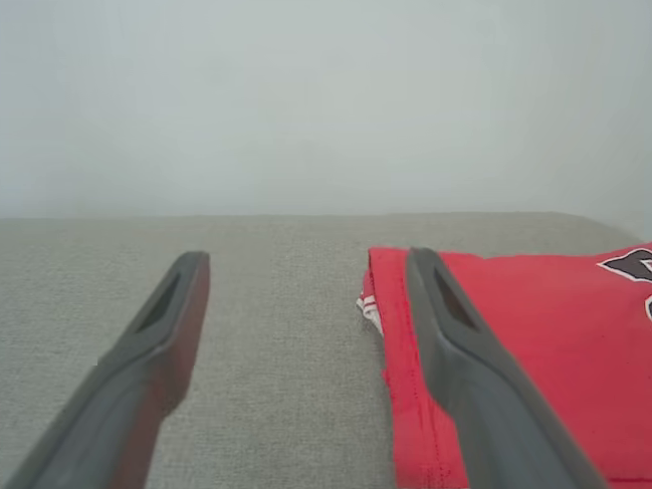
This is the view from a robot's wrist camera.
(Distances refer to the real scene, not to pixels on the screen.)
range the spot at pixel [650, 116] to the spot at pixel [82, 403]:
67.6 cm
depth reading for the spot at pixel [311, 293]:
35.0 cm
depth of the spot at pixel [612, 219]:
64.5 cm
